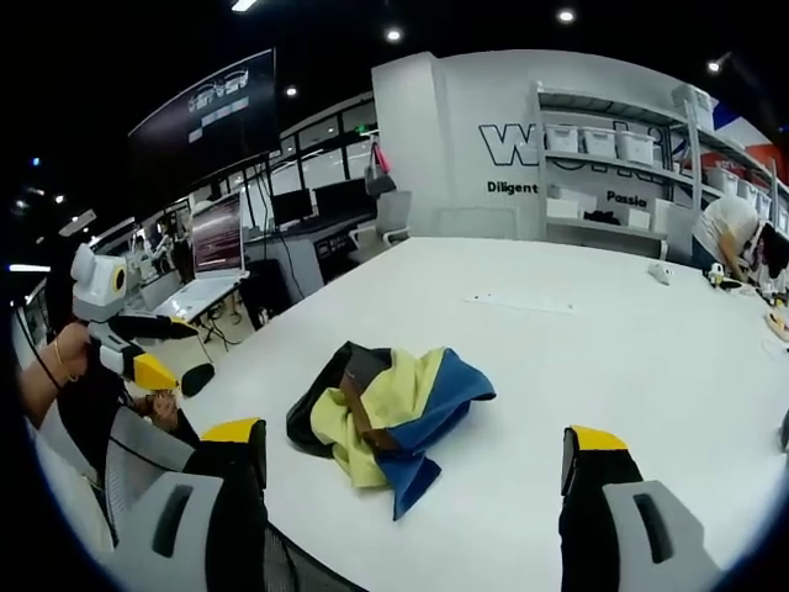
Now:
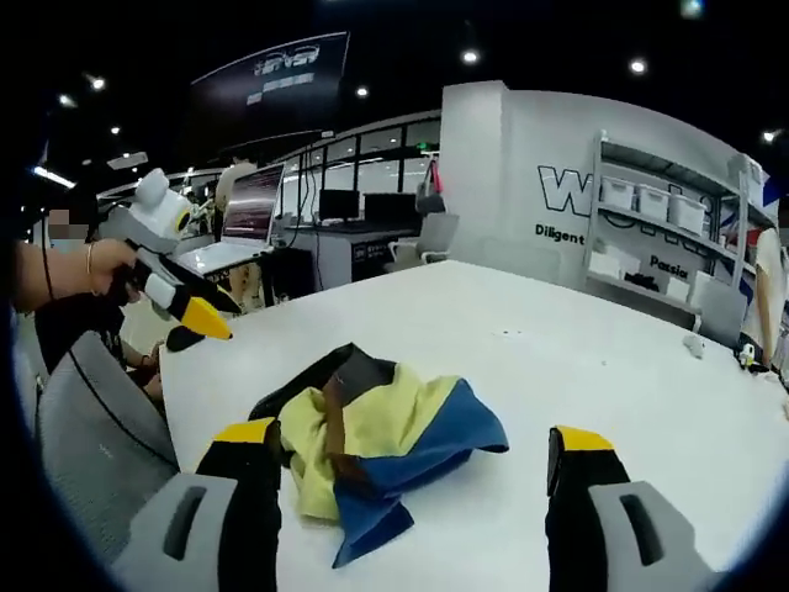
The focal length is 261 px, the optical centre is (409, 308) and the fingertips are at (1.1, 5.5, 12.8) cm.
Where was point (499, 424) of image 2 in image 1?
[485, 378]
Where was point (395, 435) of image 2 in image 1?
[407, 406]
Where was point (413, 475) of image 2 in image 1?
[430, 432]
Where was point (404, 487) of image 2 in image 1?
[426, 443]
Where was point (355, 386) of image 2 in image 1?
[364, 376]
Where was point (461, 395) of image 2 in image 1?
[450, 361]
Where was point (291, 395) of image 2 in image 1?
[315, 398]
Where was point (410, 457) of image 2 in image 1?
[424, 418]
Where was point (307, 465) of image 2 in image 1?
[348, 449]
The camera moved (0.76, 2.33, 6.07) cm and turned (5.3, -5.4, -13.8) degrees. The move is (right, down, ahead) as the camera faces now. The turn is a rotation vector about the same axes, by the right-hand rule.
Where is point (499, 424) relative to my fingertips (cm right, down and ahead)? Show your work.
In image 1: (485, 378)
Lens distortion: too large to triangulate
Estimated depth ≈ 22.5 cm
Right of the camera ≈ 8.8 cm
Down from the camera ≈ 11.3 cm
From the fingertips = (right, down, depth) - fingertips = (8.8, 11.3, 22.5) - (1.1, 5.5, 12.8) = (7.7, 5.8, 9.7) cm
Would the fingertips close on that exact spot? no
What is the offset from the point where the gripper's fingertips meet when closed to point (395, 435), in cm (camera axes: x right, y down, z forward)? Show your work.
In image 1: (407, 406)
Lens distortion: small
Without the rotation = (407, 406) rotated by (-5.3, 5.4, 13.8) degrees = (405, 434)
Shift in x = 405 - 395 = 10 px
Pixels from centre = 405 - 409 = -4 px
Depth = (focal length * move right - pixels from centre * move ahead) / shift = (261 * 0.76 - (-4) * 6.07) / 10 = (198.36 - (-24.28)) / 10 = 222.64 / 10 = 22.3 cm
Right of the camera ≈ -1.3 cm
Down from the camera ≈ 11.9 cm
From the fingertips = (right, down, depth) - fingertips = (-1.3, 11.9, 22.3) - (1.1, 5.5, 12.8) = (-2.4, 6.4, 9.5) cm
Would the fingertips close on that exact spot? no
